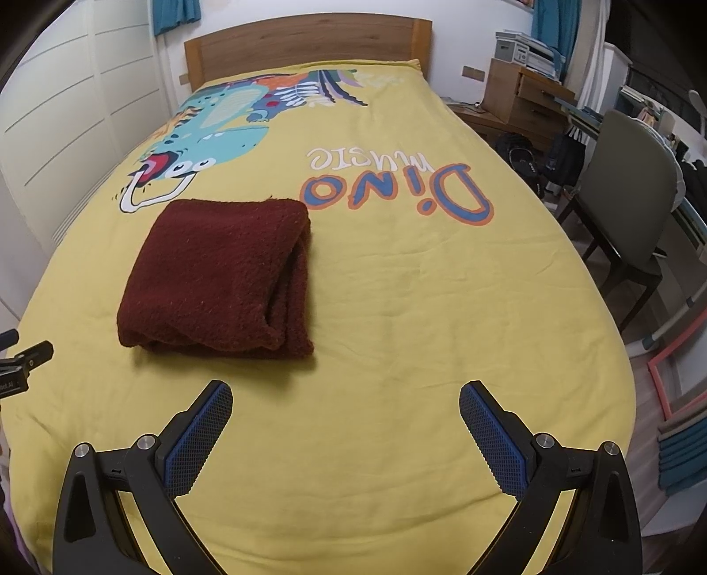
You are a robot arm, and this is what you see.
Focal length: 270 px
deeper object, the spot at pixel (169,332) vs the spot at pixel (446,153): The spot at pixel (446,153).
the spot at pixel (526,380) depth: 26.0 centimetres.
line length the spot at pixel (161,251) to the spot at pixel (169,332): 11.3 centimetres.
